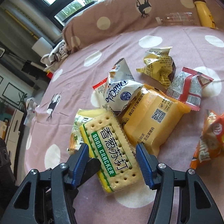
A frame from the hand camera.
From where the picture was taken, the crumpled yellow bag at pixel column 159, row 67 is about 13 centimetres away.
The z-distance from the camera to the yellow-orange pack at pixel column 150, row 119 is 12 centimetres.
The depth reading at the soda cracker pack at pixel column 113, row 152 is 12 centimetres.
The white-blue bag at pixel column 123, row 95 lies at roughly 13 centimetres from the camera.
